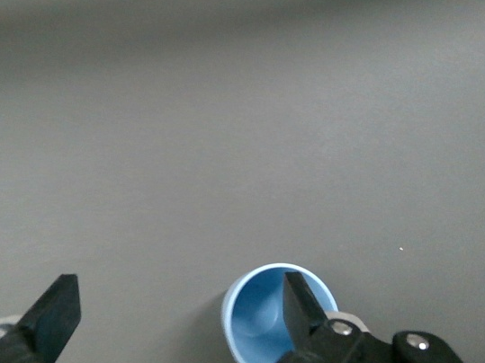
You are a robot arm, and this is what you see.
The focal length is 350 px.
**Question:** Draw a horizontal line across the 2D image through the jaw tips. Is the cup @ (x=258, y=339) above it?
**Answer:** no

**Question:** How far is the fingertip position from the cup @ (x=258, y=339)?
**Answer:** 0.192 m

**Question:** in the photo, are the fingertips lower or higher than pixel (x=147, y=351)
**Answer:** higher

